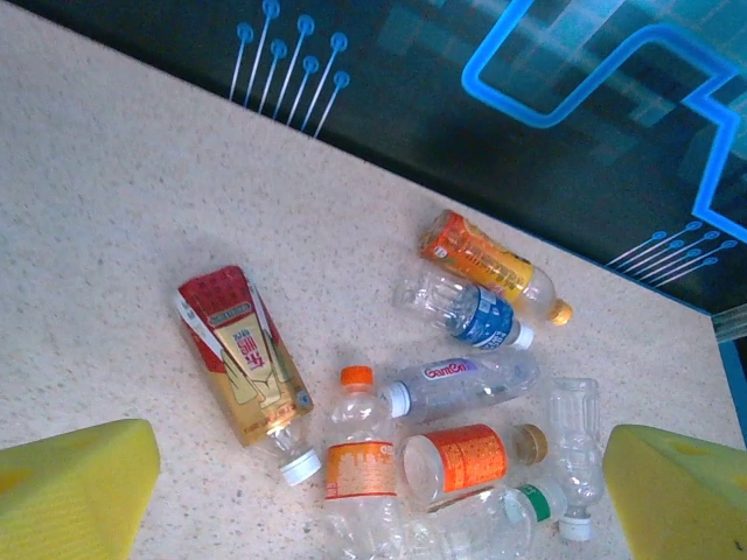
Operator: If the red-and-gold bottle seen at (239,356) were nudged slightly to the left from the camera's view, would the red-and-gold bottle seen at (239,356) and the orange-capped bottle seen at (362,461) end up closer together or further apart?
Robot: further apart
Operator: Listing them left to right as the camera sees them, which should I name first, the orange-capped bottle seen at (362,461) or the red-and-gold bottle seen at (239,356)?
Robot: the red-and-gold bottle
